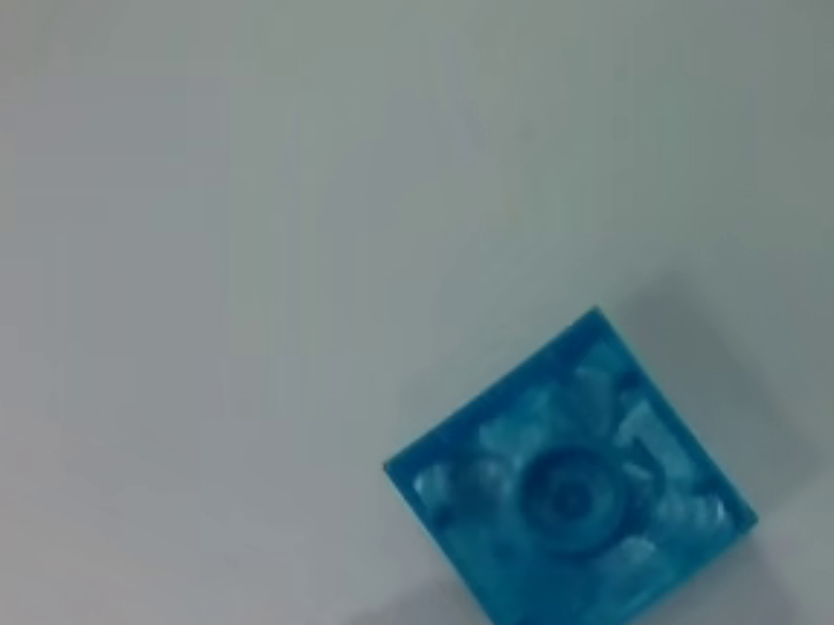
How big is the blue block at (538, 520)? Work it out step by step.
Physical size ≈ 3.0 cm
Edges: (463, 577), (677, 416)
Apparent size = √((677 − 463)² + (577 − 416)²) = 268 px
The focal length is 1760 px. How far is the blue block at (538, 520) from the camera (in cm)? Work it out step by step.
Distance = focal length × physical size ÷ apparent size = 1760 × 3.0 ÷ 268 = 19.7 cm
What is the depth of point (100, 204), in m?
0.219
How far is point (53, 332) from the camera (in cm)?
21.5
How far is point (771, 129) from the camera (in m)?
0.219
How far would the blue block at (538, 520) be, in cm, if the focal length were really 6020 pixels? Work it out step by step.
Distance = focal length × physical size ÷ apparent size = 6020 × 3.0 ÷ 268 = 67.4 cm
